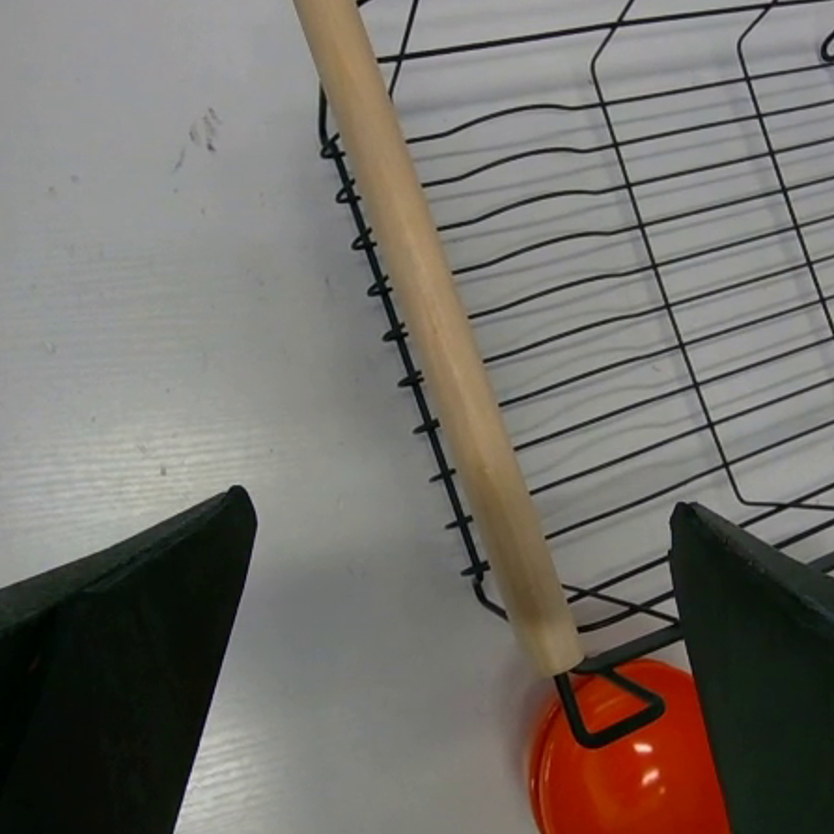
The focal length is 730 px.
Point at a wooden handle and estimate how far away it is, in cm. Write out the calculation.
Location: (338, 41)
Edges: (410, 329), (464, 310)
Size in the image = sqrt((464 - 410)^2 + (329 - 310)^2) = 57 px
True size: about 1.7 cm
Distance = focal length * true size / size in the image = 730 * 1.7 / 57 = 21.8 cm
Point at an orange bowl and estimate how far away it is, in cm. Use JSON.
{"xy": [629, 805], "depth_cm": 38.6}
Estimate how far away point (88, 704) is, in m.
0.09
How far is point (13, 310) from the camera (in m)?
0.36
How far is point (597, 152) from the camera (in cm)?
46.5
